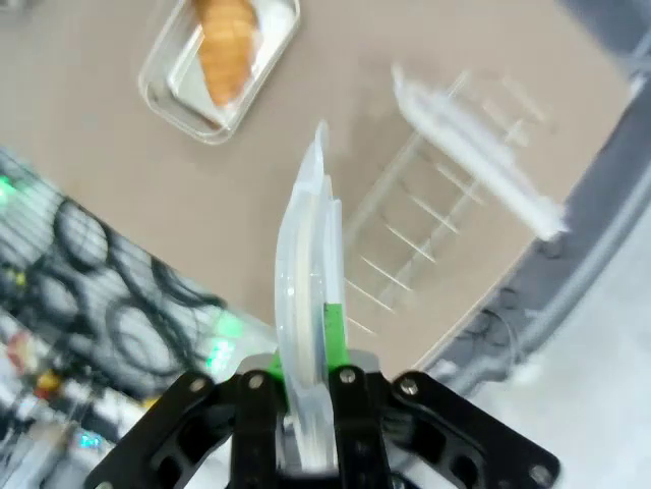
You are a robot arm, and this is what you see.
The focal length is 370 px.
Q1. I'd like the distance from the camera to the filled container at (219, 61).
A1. ~35.8 centimetres.

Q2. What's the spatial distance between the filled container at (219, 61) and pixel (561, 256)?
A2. ~152.6 centimetres.

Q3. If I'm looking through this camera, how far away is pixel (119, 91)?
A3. ~41.2 centimetres.

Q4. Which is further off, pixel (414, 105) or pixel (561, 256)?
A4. Pixel (561, 256).

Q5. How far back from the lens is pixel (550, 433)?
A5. ~113.5 centimetres.

